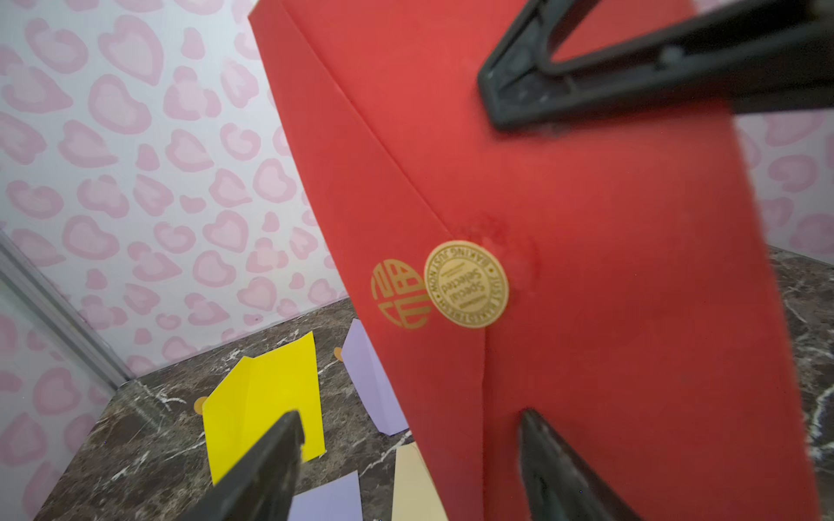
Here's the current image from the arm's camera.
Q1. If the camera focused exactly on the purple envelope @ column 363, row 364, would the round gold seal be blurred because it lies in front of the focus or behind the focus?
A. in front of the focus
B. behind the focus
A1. A

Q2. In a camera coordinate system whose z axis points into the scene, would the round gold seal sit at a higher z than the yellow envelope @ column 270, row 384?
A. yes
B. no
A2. B

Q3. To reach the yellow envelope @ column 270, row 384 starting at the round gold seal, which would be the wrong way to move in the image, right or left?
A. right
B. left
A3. A

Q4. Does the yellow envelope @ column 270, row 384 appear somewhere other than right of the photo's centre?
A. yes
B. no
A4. A

